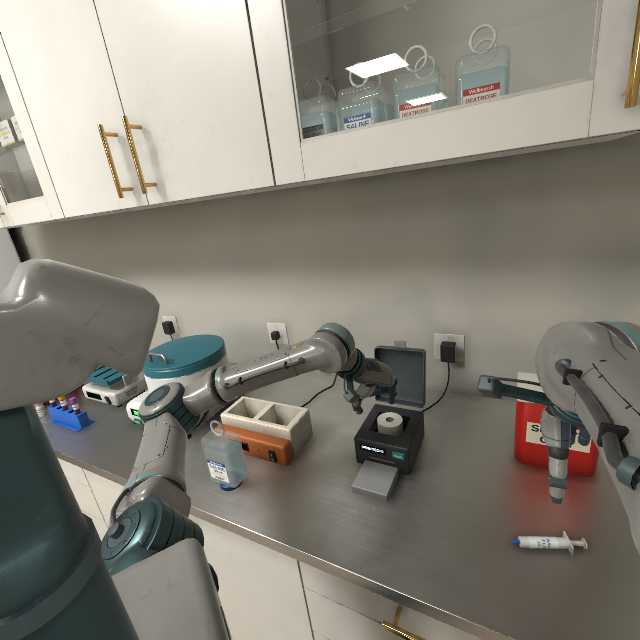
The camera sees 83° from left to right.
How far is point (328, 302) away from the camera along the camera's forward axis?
1.182 m

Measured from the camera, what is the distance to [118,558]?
400mm

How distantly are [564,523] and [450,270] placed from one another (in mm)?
599

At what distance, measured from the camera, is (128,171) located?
3.051 feet

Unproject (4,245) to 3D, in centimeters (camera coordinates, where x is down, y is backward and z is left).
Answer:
(-37.3, -180.5, 157.8)

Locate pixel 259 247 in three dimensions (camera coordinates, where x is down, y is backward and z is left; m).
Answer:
(-0.247, -1.231, 0.206)

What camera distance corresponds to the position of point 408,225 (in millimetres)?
978

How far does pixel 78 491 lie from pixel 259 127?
1.284m

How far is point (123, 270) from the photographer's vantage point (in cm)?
162.0

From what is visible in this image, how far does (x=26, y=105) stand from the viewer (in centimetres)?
102.3

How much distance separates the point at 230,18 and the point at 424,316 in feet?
2.675

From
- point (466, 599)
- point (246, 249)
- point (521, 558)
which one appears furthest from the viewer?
point (246, 249)

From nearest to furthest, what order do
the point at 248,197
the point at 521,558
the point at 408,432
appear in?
the point at 521,558 < the point at 408,432 < the point at 248,197

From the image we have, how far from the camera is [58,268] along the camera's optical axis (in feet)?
0.537

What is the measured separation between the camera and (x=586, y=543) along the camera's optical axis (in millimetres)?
600

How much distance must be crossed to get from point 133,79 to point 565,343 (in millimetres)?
992

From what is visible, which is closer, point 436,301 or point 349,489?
point 349,489

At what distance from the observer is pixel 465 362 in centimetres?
104.0

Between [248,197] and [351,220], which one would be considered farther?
[248,197]

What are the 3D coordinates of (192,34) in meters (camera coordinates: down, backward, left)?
(-0.567, -0.716, 0.253)

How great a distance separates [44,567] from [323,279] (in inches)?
40.43

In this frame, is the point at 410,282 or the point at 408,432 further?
the point at 410,282

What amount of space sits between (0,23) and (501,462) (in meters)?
1.674
